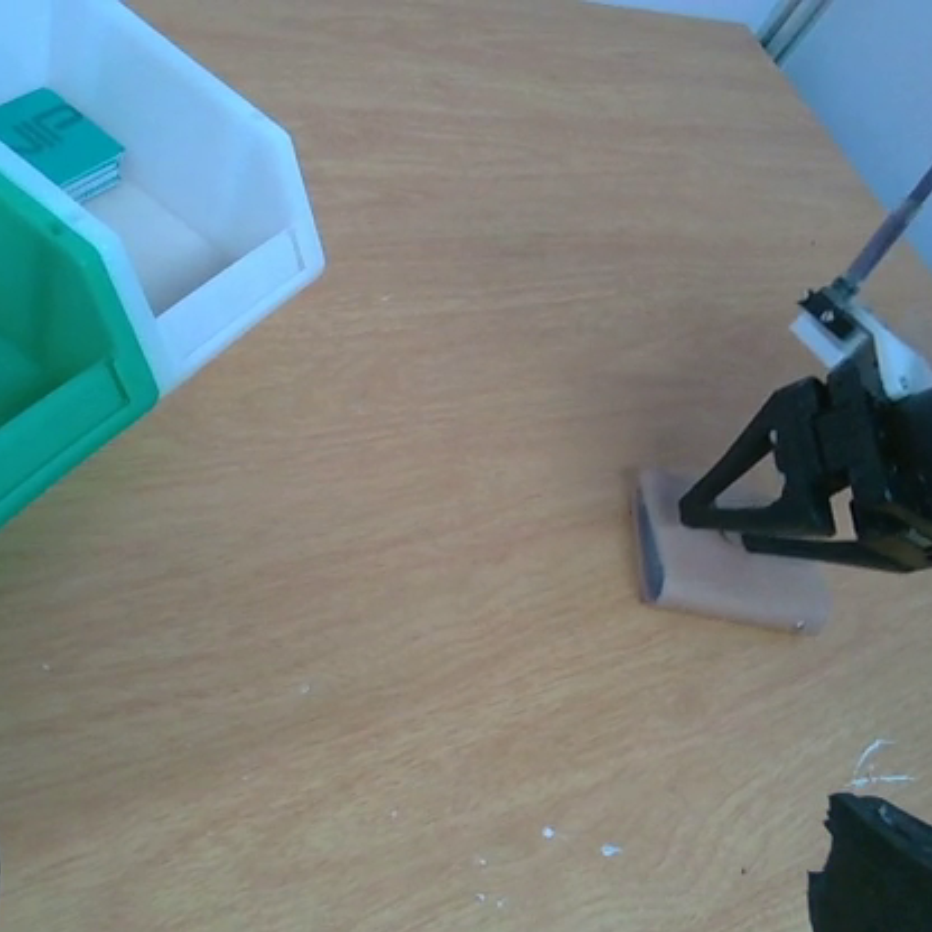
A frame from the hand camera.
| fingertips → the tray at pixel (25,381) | 33.3 centimetres |
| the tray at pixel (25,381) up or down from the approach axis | down |
